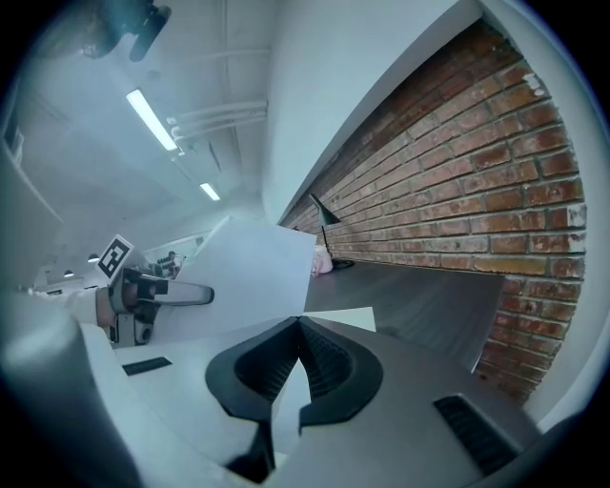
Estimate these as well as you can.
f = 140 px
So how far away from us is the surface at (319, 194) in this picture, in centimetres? The surface at (319, 194) sits about 116.5 centimetres away.
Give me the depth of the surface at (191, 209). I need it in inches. 148.6 inches or so.
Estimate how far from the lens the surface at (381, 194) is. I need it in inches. The surface at (381, 194) sits about 23.6 inches away.
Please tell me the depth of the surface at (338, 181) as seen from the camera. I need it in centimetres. About 88.1 centimetres.
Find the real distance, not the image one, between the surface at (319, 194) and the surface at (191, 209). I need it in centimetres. Approximately 455.2 centimetres.
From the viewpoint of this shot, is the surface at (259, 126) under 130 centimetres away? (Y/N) N.
